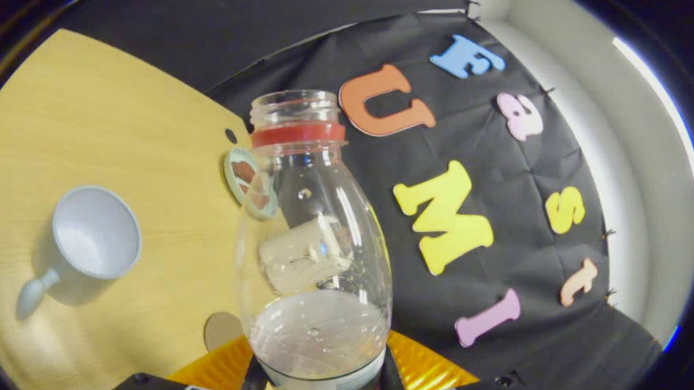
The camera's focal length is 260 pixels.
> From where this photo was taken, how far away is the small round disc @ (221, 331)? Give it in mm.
Approx. 281 millimeters
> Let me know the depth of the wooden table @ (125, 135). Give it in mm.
Approx. 299 millimeters
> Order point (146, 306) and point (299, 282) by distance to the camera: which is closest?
Point (299, 282)
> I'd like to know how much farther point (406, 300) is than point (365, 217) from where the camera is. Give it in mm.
Approx. 667 millimeters
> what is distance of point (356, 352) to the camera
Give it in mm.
Approx. 78 millimeters
